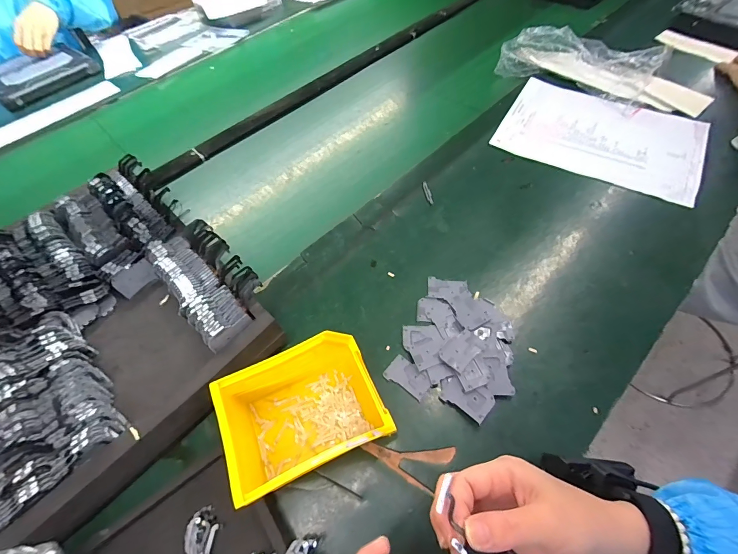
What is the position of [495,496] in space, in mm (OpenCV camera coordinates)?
(87, 151, 235)

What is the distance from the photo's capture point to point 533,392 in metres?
0.361

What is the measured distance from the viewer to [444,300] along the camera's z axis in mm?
418

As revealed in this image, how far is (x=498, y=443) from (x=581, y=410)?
92 mm

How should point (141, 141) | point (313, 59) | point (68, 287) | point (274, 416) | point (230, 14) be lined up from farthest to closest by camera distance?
point (230, 14), point (313, 59), point (141, 141), point (68, 287), point (274, 416)

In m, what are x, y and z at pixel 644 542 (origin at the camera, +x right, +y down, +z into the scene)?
(0.183, 0.176, 0.227)

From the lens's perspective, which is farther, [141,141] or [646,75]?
[141,141]

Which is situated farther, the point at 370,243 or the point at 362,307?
the point at 370,243

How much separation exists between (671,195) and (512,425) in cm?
36.0

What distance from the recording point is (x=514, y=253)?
0.449 metres

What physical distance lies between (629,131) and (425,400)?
486mm

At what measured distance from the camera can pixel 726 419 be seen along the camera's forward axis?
751 millimetres

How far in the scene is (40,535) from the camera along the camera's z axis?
0.904 ft

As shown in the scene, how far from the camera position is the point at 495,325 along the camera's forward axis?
39.0 cm

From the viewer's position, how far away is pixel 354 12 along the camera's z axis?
839 mm

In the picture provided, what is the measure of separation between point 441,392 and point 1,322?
0.503 meters

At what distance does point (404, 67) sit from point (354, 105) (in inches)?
5.77

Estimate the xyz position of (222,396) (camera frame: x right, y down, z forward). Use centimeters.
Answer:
(-12.9, 10.5, 30.1)

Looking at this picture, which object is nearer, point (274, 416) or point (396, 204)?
point (274, 416)

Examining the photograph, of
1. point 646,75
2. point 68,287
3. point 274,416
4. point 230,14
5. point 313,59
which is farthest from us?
point 230,14

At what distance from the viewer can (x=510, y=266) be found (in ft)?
1.438

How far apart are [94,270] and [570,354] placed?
1.883 ft

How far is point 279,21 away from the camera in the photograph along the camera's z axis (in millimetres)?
859
